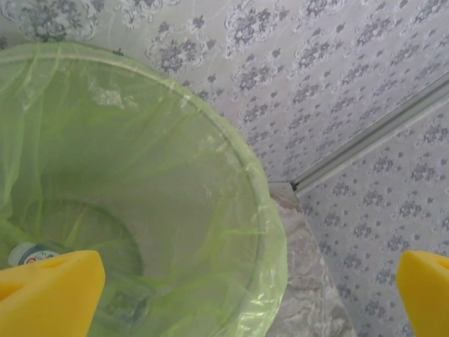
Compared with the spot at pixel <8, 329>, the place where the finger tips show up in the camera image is higher.
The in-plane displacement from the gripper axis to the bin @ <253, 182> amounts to 0.5 cm right and 8.4 cm down.
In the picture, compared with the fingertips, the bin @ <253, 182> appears higher.
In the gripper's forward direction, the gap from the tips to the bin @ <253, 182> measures 19.4 cm.
